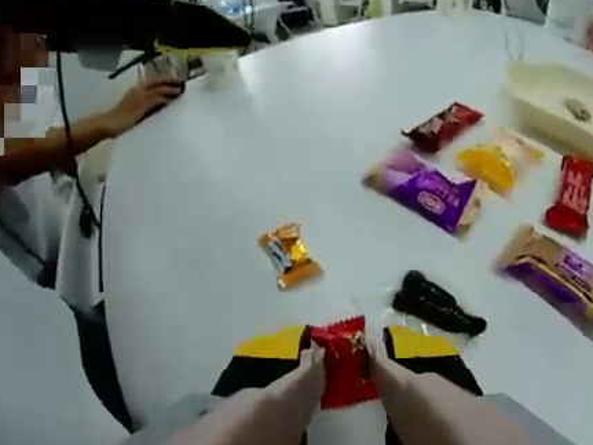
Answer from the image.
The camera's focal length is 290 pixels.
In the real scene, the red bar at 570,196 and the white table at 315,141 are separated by 22.7 centimetres, point to point.
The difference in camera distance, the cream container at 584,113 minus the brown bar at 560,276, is 8.3 centimetres.
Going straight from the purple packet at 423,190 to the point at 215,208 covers 16.3 centimetres.
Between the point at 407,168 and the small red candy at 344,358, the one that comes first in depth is the small red candy at 344,358.
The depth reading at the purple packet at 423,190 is 17.6 centimetres.
